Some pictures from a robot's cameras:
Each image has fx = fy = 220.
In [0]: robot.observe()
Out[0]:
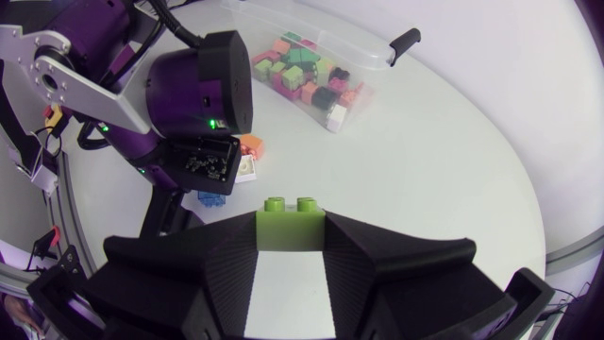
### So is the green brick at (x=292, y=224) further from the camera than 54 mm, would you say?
yes

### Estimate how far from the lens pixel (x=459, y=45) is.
Close to 376 mm.

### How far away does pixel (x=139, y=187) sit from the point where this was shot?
Its depth is about 290 mm.

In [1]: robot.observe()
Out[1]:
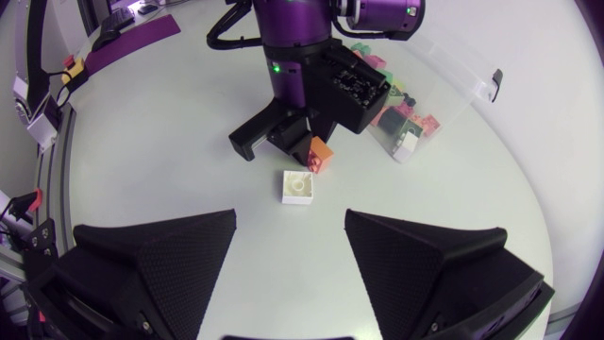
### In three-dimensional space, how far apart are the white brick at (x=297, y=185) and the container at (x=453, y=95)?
Around 194 mm.

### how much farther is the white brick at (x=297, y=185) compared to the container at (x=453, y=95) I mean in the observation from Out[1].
Around 76 mm, I think.

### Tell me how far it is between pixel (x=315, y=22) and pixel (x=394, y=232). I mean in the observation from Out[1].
It comes to 136 mm.

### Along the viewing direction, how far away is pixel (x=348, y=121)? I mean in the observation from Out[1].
The depth is 151 mm.

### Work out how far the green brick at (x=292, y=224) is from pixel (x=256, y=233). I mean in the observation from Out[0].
Roughly 17 mm.

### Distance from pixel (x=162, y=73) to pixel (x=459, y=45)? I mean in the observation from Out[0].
Somewhere around 629 mm.

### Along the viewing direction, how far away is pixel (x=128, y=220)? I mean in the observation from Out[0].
It's roughly 262 mm from the lens.

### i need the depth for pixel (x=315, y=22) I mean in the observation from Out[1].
Close to 127 mm.

